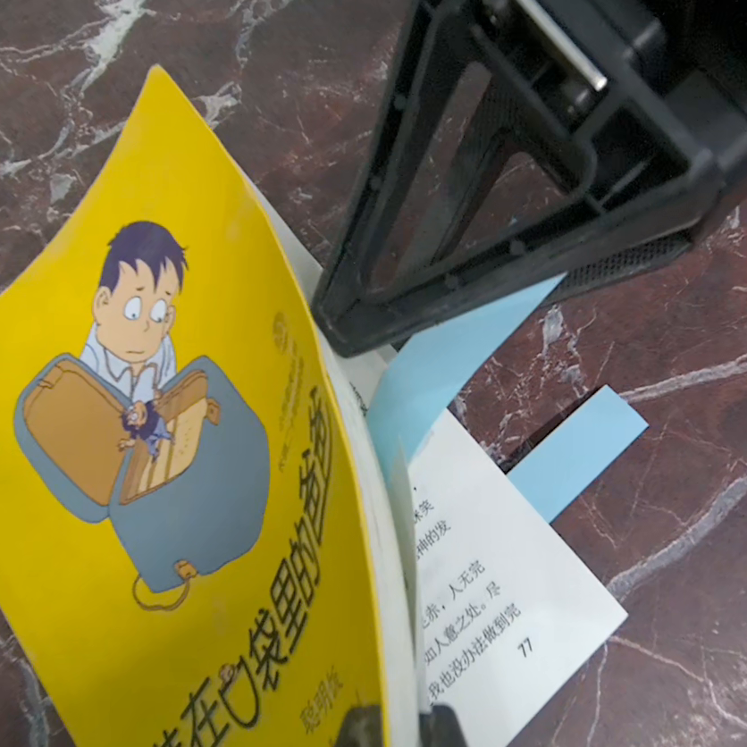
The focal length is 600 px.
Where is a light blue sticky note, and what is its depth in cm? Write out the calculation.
Pixel: (603, 426)
Endpoints: (527, 500), (625, 402)
Span in pixels = sqrt((625 - 527)^2 + (500 - 402)^2) = 139 px
True span: about 4.9 cm
Depth = focal length * true span / span in pixels = 600 * 4.9 / 139 = 21.2 cm
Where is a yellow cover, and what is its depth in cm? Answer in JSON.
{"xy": [168, 545], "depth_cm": 18.5}
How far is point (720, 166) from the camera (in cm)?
9.9
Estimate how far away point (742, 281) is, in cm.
22.9
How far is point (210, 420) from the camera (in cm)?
18.6
